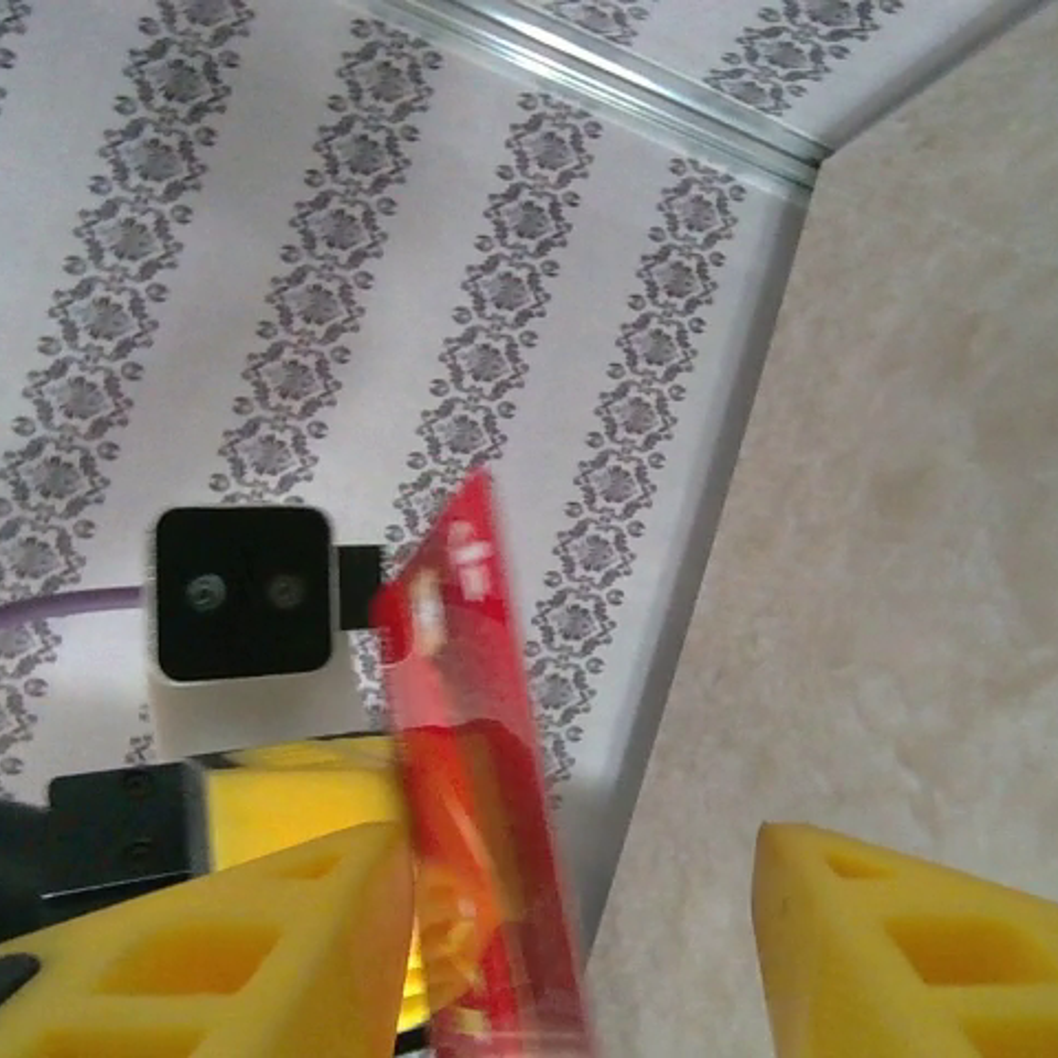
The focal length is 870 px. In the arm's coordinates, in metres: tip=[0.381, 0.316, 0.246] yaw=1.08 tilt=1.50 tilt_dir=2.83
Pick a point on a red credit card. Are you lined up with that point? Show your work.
Red credit card: pixel (452, 706)
Spot straight below the gripper: right of the picture
Error right in the picture ≈ -0.009 m
Error up in the picture ≈ 0.025 m
Picture right, in the arm's axes = (cos(yaw), sin(yaw)) = (cos(1.08), sin(1.08)) = (0.471, 0.882)
Picture up, in the arm's axes = (-sin(yaw), cos(yaw)) = (-0.882, 0.471)
Move = error right × picture right + error up × picture up = -0.009 × (0.471, 0.882) + 0.025 × (-0.882, 0.471) = (-0.026, 0.004) m
Target = tip + move = (0.381, 0.316) + (-0.026, 0.004) = (0.355, 0.320) m
Length of the move = √((-0.026)² + 0.004²) = 0.026 m
Lined up (within 0.02 m)? 0.026 ≥ 0.02, so no
